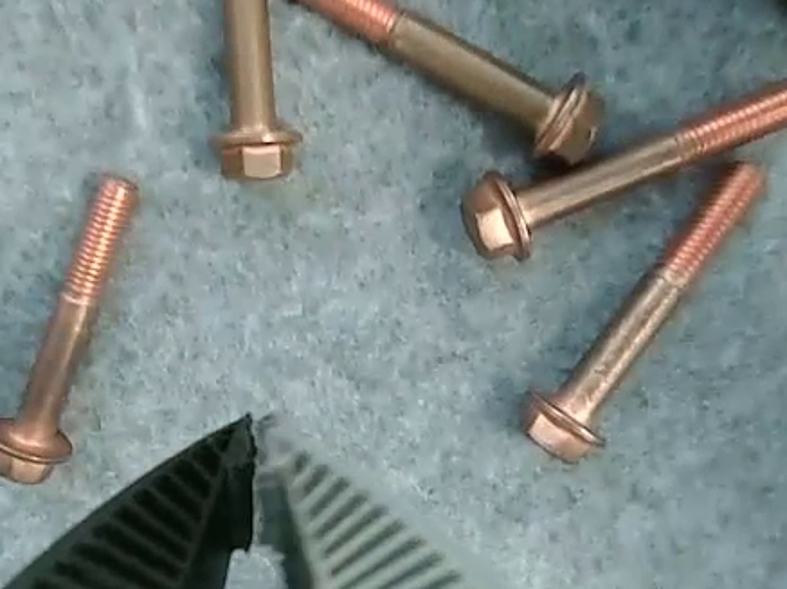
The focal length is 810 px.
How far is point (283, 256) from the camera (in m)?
0.19
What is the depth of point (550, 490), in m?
0.19
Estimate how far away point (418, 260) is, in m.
0.18
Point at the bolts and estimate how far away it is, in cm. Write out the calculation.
Pixel: (65, 330)
Opposite edges: (11, 480), (138, 196)
Span in pixels = sqrt((138 - 11)^2 + (480 - 196)^2) = 311 px
Real span ≈ 7.1 cm
Distance = focal length * real span / span in pixels = 810 * 7.1 / 311 = 18.5 cm
